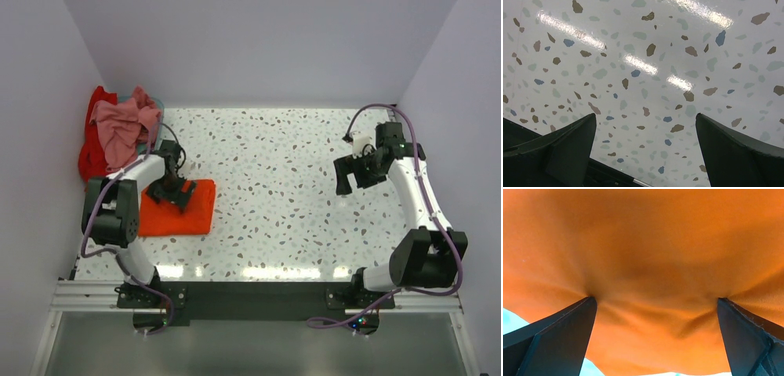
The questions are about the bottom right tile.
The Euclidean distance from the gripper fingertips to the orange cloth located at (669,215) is 6.5 centimeters.
